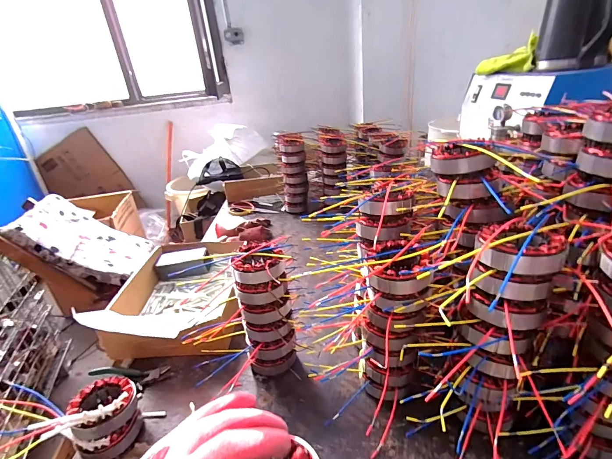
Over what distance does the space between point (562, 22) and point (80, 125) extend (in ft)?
7.483

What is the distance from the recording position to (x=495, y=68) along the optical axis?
36.92 inches

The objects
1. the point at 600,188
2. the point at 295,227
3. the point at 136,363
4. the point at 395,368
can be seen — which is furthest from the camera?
the point at 295,227

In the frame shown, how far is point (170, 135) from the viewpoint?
78.25 inches

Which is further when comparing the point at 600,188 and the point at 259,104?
the point at 259,104

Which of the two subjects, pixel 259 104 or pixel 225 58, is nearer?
pixel 225 58

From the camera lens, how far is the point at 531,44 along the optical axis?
33.95 inches

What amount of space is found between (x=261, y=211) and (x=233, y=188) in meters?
0.182

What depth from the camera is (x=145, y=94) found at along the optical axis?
6.684 feet

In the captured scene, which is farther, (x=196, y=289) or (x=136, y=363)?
(x=196, y=289)

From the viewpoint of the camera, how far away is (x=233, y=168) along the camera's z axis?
4.725 feet

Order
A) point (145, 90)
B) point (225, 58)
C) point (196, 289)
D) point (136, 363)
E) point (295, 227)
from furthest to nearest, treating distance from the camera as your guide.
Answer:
point (145, 90) → point (225, 58) → point (295, 227) → point (196, 289) → point (136, 363)

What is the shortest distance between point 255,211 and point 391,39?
0.985 metres

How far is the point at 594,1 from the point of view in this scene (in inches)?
27.45

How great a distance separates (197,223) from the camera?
140.6 centimetres

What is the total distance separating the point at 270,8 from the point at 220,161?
98.2 cm

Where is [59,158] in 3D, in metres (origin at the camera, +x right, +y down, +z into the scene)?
(-1.538, -0.442, 2.040)

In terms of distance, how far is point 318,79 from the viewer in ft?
6.670

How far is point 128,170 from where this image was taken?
2100 mm

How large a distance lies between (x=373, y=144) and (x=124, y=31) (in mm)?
1677

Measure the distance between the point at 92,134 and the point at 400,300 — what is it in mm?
2215

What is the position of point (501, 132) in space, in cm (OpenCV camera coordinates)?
(49.5, -24.5, 82.7)

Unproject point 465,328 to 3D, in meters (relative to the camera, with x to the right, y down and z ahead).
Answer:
(0.207, 0.128, 0.424)
